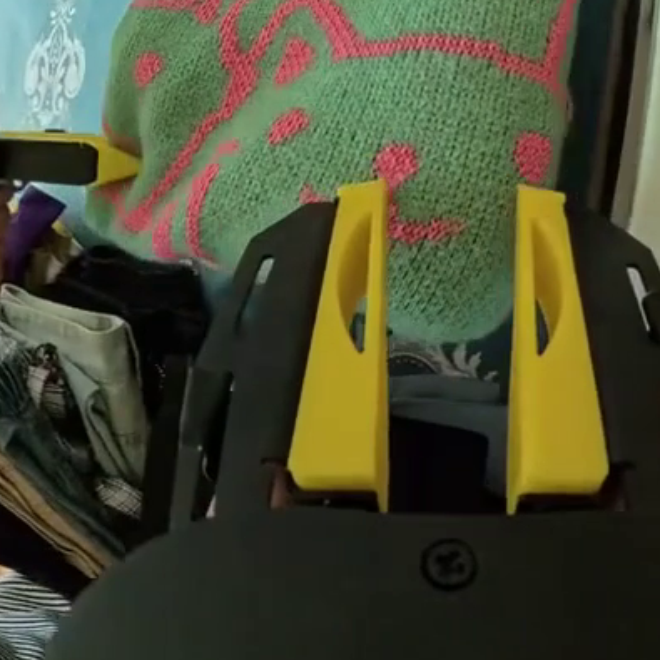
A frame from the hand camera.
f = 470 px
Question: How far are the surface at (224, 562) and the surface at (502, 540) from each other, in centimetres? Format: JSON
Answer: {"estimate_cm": 3.4}

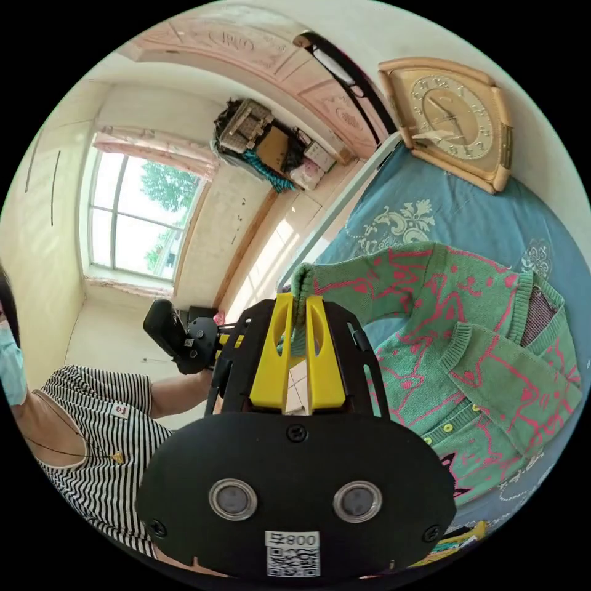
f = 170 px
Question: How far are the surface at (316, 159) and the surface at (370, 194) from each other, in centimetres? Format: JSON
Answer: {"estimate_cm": 177.8}

